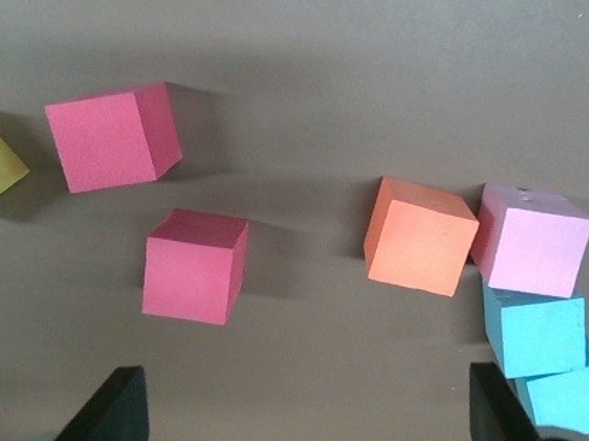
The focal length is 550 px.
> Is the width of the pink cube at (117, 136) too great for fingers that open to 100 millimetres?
No.
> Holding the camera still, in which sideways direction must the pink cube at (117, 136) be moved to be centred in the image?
right
